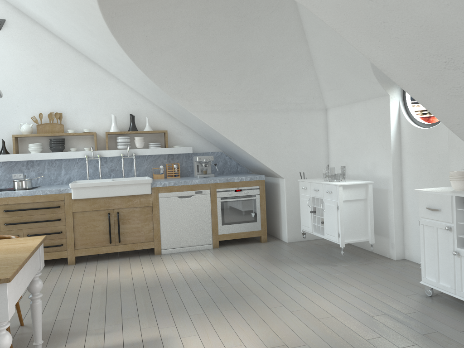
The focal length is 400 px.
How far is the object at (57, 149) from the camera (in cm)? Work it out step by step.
Edges: (49, 148), (64, 147)
Actual size ≈ 21.7 cm
Size in pixels = sqrt((64 - 49)^2 + (148 - 147)^2) = 15 px
Distance = focal length * actual size / size in pixels = 400 * 21.7 / 15 = 578.7 cm
